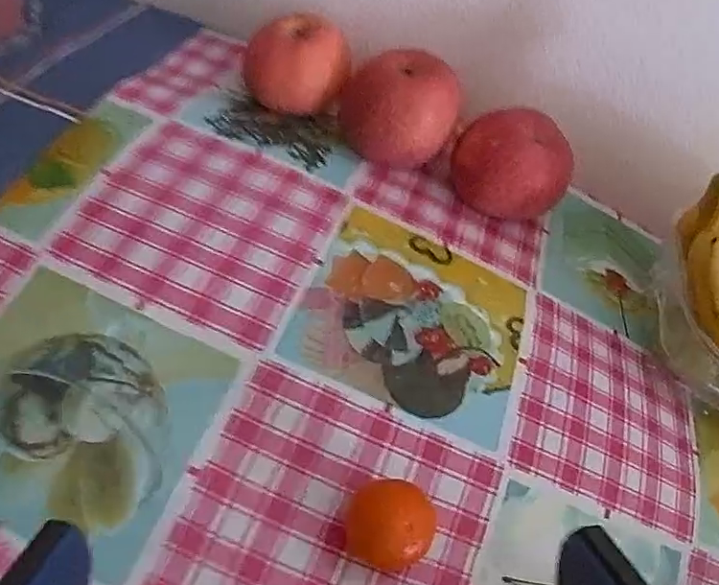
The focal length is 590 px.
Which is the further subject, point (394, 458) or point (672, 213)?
point (672, 213)

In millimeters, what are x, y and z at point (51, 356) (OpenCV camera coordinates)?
(-134, 25, 230)

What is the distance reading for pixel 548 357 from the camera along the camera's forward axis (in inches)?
12.09

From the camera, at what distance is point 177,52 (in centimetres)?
39.7

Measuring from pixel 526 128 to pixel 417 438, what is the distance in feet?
0.658

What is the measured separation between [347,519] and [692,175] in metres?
0.360

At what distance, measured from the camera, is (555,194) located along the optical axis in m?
0.348

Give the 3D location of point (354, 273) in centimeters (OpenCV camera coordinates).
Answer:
(-0.3, -0.9, 30.1)

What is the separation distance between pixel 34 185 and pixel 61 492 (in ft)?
0.568

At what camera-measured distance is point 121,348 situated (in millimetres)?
243

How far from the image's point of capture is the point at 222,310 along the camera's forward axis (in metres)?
0.268

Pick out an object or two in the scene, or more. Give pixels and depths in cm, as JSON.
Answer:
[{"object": "loose tangerine", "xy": [391, 526], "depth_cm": 20.2}]

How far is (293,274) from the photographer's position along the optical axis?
0.290 meters

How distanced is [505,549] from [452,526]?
27 millimetres

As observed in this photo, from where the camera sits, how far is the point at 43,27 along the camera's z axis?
383mm

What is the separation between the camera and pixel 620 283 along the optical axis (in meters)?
0.377

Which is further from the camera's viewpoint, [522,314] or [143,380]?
[522,314]

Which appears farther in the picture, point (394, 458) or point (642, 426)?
point (642, 426)
